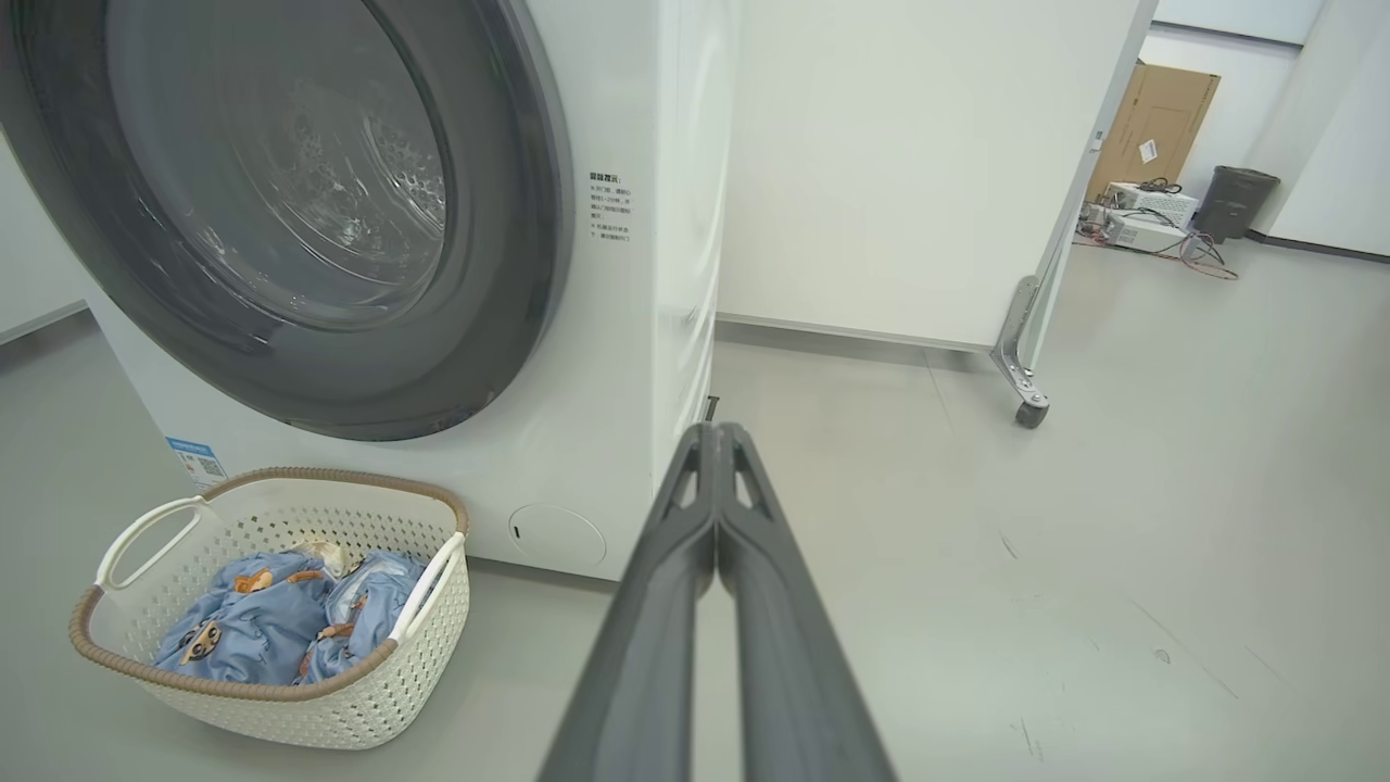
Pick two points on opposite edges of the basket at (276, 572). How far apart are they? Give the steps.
Physical span ≈ 24.9 cm
Edge pixels: (250, 735), (293, 468)
Span in pixels = √((293 − 250)² + (735 − 468)²) = 270 px
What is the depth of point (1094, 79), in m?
0.77
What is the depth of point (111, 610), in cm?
42.4
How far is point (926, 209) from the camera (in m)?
0.91
